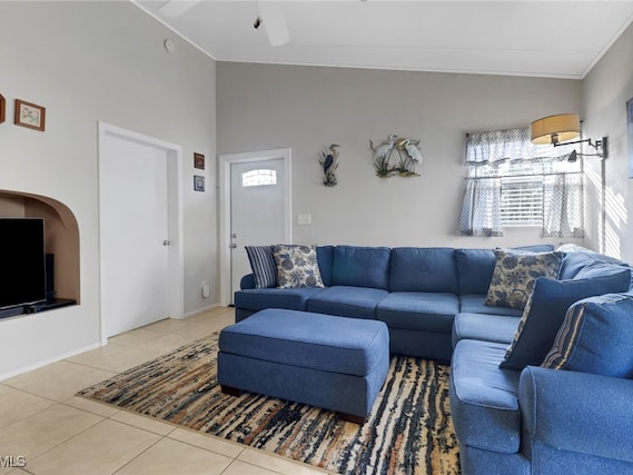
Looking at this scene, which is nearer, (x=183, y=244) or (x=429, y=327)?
(x=429, y=327)

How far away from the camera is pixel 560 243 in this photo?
3.37m

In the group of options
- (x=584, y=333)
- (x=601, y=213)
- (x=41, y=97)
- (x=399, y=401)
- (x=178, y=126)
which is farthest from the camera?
(x=178, y=126)

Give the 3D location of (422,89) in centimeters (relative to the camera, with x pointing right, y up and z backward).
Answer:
(115, 161, -366)

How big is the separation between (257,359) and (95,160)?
2339mm

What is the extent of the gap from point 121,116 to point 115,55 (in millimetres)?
555

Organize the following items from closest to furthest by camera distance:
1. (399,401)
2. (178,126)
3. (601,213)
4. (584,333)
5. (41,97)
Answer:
(584,333) < (399,401) < (41,97) < (601,213) < (178,126)

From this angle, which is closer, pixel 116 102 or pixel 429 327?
pixel 429 327

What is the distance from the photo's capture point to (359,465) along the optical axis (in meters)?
1.49

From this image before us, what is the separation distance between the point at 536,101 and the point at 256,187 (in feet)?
10.5

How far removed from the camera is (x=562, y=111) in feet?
11.1

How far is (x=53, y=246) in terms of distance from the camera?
9.33 feet

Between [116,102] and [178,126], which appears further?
[178,126]

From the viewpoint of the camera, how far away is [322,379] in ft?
6.01

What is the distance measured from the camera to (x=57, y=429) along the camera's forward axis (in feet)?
5.62

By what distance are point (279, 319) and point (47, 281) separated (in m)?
2.12

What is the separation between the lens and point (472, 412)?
1.19 meters

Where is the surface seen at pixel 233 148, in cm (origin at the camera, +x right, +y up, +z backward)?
(-110, 116, -431)

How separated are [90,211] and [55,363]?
4.13ft

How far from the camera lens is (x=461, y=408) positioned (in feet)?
4.00

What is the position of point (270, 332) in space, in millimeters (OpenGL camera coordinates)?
(-276, -570, -1986)

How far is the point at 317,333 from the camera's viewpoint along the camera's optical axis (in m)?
1.96

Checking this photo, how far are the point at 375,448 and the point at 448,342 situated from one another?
1197 millimetres
